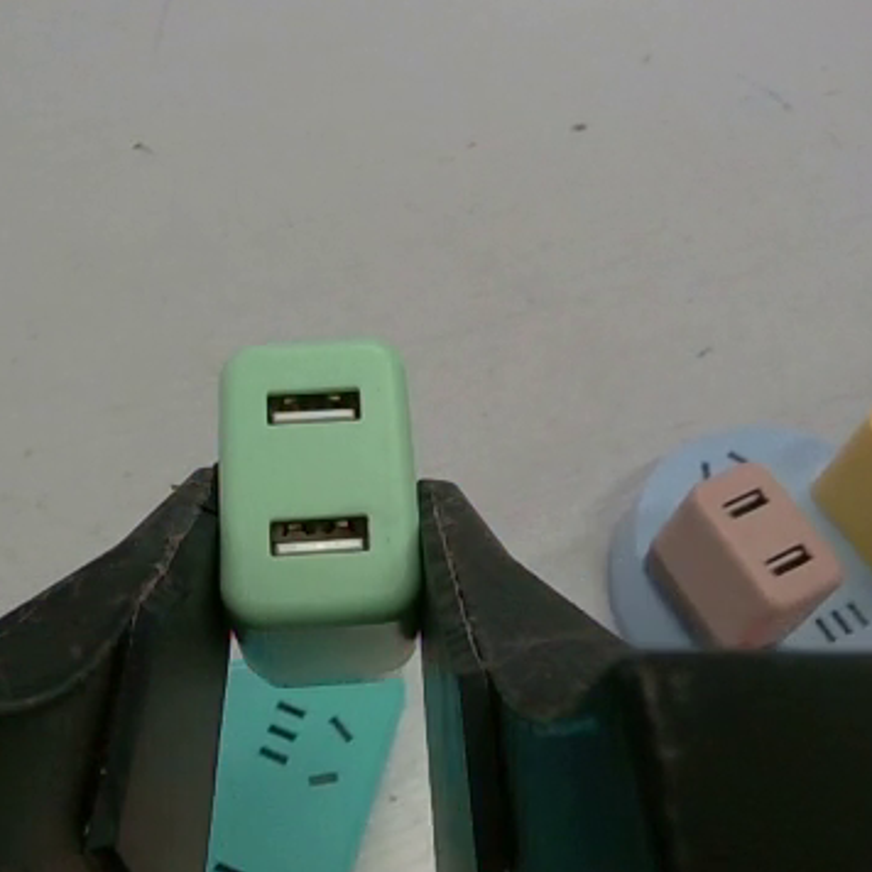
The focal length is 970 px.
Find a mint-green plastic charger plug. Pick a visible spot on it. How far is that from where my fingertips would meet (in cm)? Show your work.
Where the fingertips would meet: at (331, 502), depth ≈ 14.9 cm
Mint-green plastic charger plug: at (322, 567), depth ≈ 11.9 cm
Ahead = object depth - fingertip depth = 11.9 - 14.9 = -3.0 cm
Right of the fingertips ≈ 0.0 cm
Down from the fingertips ≈ 0.5 cm
Distance = √(ahead² + right² + down²) = √((-3.0)² + 0.0² + 0.5²) = 3.0 cm
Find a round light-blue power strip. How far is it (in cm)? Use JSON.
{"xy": [870, 616], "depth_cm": 28.6}
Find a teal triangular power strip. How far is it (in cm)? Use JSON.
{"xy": [304, 750], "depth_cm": 24.8}
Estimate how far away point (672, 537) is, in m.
0.27
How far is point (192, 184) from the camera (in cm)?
42.0
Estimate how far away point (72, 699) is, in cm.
7.2
